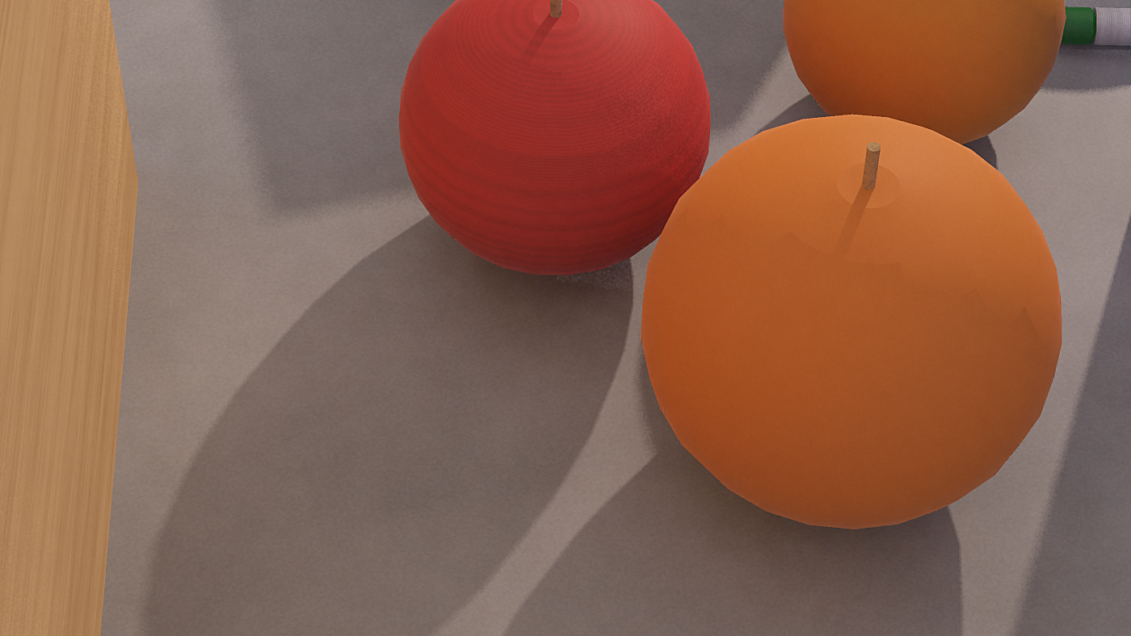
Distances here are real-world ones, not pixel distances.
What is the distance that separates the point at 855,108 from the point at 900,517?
0.114 meters

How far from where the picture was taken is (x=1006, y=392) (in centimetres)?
48.9

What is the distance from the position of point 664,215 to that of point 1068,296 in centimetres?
9.4

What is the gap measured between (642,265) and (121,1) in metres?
0.152

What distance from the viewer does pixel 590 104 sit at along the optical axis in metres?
0.532

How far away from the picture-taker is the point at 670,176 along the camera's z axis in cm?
54.5

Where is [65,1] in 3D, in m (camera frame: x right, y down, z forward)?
(-0.094, -0.060, 0.490)

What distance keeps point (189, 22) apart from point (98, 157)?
10.9 cm

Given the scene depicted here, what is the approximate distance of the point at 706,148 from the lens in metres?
0.560

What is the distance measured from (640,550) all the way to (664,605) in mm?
14

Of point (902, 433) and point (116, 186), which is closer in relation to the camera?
point (902, 433)

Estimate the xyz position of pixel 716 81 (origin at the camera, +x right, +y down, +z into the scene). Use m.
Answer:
(0.036, -0.056, 0.618)

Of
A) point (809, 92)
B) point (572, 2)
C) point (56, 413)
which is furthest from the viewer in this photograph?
point (809, 92)

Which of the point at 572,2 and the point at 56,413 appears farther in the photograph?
the point at 572,2

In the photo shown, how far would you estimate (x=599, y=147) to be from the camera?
533 mm

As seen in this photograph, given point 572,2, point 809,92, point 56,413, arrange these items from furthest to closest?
point 809,92, point 572,2, point 56,413

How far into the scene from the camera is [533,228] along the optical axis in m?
0.541

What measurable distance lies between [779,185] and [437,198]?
0.089m

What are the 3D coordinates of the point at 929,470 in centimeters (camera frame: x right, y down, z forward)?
(6.8, 2.9, 49.0)

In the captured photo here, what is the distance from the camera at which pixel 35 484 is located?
0.440 m

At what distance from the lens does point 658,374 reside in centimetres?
50.7

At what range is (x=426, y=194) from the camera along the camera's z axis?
1.814 ft
